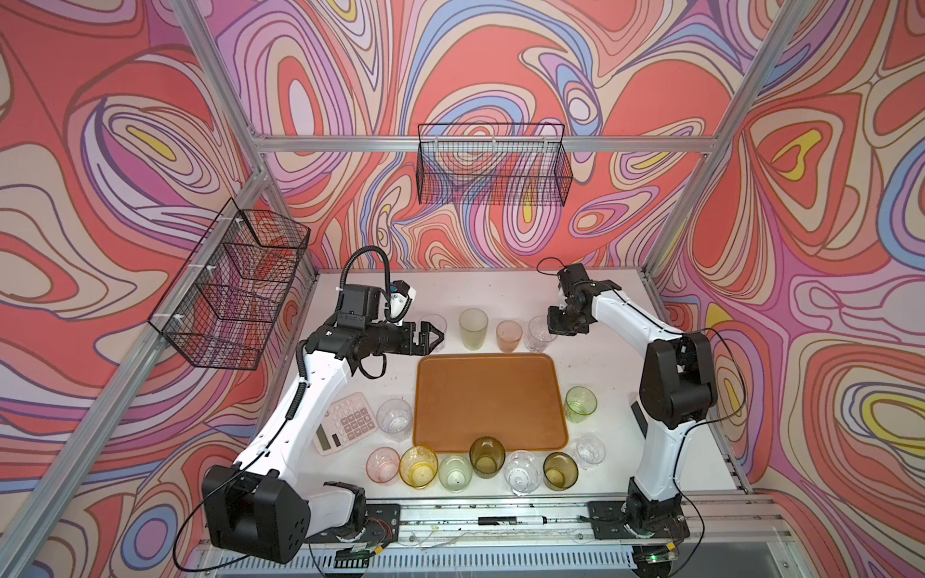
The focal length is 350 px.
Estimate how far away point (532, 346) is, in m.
1.00
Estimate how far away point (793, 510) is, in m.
0.73
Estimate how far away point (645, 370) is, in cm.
56.0
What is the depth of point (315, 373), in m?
0.50
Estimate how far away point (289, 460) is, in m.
0.42
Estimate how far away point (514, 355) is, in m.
1.00
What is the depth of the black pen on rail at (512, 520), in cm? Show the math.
Edge pixels: (477, 521), (547, 520)
Actual size ≈ 14.9 cm
Size in pixels = √((547 - 477)² + (521 - 520)²) = 70 px
Depth = focal length × actual size / size in pixels = 350 × 14.9 / 70 = 74.5 cm
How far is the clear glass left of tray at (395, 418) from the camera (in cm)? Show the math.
Edge pixels: (381, 432), (409, 405)
Actual size ≈ 9.7 cm
Size in pixels = √((409 - 381)² + (432 - 405)²) = 39 px
Depth = focal length × actual size / size in pixels = 350 × 9.7 / 39 = 87.1 cm
